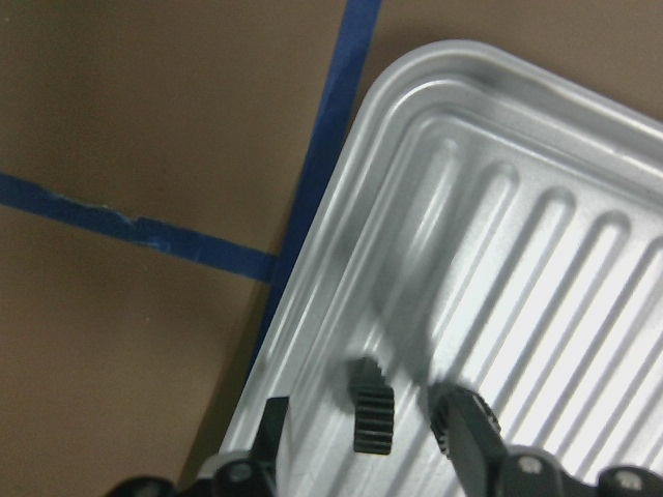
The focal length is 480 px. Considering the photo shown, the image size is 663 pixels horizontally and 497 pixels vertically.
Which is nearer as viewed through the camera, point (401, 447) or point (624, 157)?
point (624, 157)

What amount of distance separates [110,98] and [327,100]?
68 mm

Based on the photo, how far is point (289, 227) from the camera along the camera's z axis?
0.159 metres

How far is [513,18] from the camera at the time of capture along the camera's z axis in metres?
0.145

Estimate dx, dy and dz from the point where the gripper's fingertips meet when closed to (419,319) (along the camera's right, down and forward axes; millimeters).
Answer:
(17, -33, 5)

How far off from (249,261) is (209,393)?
51 millimetres

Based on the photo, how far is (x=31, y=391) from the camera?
172mm

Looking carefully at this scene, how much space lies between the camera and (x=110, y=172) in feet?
0.509

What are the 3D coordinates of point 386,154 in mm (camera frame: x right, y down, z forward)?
(17, -30, 153)

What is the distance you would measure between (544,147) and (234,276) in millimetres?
109

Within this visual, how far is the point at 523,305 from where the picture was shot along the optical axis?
16.4 cm

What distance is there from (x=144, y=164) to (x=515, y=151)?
11.8 cm

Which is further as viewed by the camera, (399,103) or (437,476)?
(437,476)

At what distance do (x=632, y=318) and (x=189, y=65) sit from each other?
16.8 centimetres

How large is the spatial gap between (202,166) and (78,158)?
4.0cm

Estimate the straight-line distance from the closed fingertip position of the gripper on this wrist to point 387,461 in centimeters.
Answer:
2.8

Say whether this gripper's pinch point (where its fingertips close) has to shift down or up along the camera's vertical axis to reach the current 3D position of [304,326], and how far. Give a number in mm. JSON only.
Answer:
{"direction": "up", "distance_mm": 31}

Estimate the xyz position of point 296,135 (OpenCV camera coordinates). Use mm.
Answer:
(-12, -36, 153)

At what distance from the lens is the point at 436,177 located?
15.5 cm

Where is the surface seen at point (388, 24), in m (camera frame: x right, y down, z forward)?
(0.017, -0.068, 0.146)

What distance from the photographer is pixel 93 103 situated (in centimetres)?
15.0

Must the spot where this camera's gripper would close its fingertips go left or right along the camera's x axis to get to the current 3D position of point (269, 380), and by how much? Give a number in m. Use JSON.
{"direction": "left", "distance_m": 0.034}

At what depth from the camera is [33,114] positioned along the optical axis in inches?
5.95

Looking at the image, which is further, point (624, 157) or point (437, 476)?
point (437, 476)

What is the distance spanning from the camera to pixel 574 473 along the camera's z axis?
0.178 metres
